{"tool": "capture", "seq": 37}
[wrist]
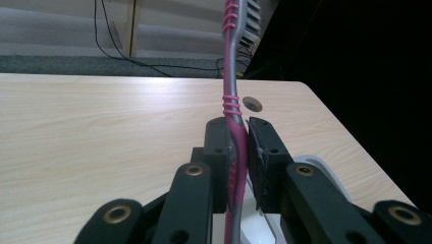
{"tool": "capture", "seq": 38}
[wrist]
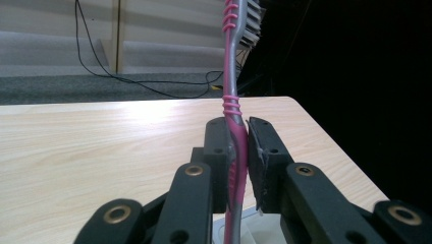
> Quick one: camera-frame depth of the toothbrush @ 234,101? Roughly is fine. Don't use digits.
ten centimetres
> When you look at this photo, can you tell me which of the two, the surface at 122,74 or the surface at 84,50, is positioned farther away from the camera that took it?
the surface at 122,74
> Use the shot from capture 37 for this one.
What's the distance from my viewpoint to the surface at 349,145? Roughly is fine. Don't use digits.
fifty-three centimetres
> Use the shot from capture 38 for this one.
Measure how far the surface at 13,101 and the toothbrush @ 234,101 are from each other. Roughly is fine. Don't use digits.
one hundred thirty-nine centimetres
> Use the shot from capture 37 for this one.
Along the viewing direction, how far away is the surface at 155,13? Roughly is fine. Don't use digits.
one hundred thirty-six centimetres
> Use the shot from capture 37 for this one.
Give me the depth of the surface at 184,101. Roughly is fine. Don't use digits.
forty-three centimetres
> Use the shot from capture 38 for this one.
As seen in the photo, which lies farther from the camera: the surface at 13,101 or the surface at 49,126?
the surface at 13,101
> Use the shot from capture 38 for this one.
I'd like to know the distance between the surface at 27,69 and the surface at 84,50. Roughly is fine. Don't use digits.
thirty centimetres
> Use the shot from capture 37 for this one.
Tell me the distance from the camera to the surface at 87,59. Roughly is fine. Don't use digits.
one hundred thirty-four centimetres
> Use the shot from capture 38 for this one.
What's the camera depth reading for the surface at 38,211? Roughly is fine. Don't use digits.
twenty-four centimetres
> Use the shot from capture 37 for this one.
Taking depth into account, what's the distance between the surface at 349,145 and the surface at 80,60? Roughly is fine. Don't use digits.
one hundred forty-five centimetres
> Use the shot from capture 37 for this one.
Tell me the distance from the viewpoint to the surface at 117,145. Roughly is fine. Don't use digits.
thirty-two centimetres
